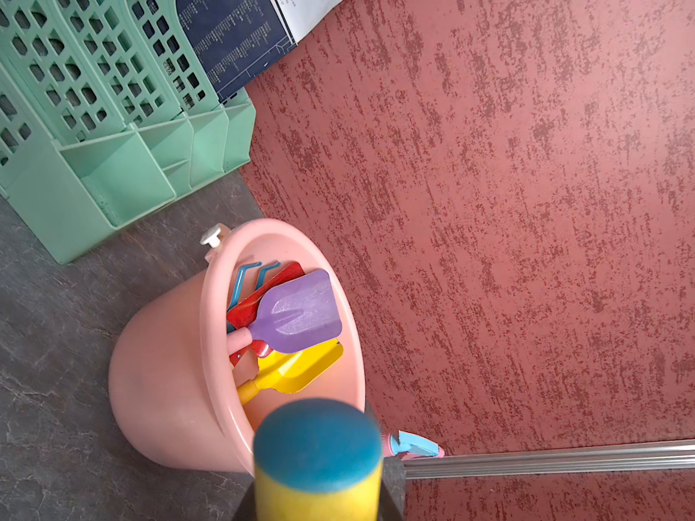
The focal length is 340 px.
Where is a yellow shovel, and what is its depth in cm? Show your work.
Location: (287, 371)
Endpoints: (248, 380), (338, 358)
Size in pixels = sqrt((338 - 248)^2 + (380 - 358)^2) = 93 px
Actual size ≈ 9.9 cm
Depth = focal length * actual size / size in pixels = 340 * 9.9 / 93 = 36.2 cm
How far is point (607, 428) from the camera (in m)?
0.687
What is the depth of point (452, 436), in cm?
82.4
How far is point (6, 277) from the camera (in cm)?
27.7
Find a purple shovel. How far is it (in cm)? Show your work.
Location: (297, 320)
Endpoints: (269, 290), (293, 352)
Size in pixels = sqrt((293 - 269)^2 + (352 - 290)^2) = 66 px
Actual size ≈ 6.8 cm
Depth = focal length * actual size / size in pixels = 340 * 6.8 / 66 = 35.0 cm
